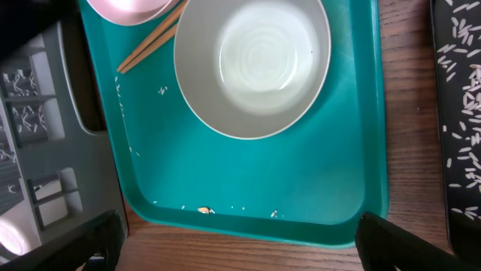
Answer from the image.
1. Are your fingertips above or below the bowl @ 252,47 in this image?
below
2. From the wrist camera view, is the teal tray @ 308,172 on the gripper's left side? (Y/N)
N
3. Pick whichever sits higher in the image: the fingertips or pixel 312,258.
the fingertips
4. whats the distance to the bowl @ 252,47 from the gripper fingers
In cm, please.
16.2
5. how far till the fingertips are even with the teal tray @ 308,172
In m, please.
0.111
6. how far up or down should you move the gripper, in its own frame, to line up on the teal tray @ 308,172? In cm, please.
down: 4.9
